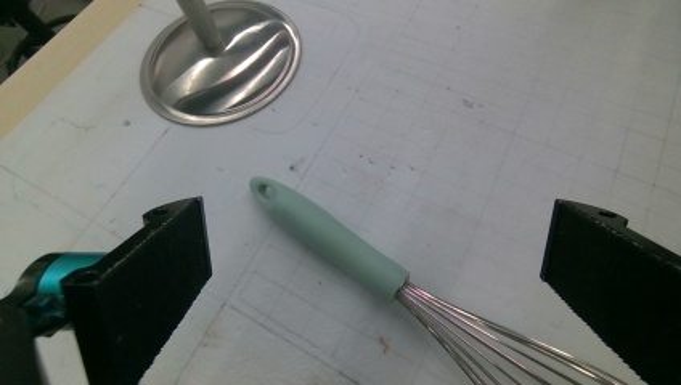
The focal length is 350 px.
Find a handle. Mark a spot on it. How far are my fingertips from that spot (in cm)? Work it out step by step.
Where the fingertips would meet: at (370, 215), depth ≈ 11.4 cm
Handle: at (294, 212), depth ≈ 22.7 cm
Forward = object depth - fingertip depth = 22.7 - 11.4 = 11.3 cm
Right of the fingertips ≈ -3.9 cm
Down from the fingertips ≈ 0.5 cm
Straight-line distance = √(forward² + right² + down²) = √(11.3² + (-3.9)² + 0.5²) = 12.0 cm
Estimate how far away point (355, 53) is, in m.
0.307
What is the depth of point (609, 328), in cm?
7.4
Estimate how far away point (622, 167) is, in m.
0.242
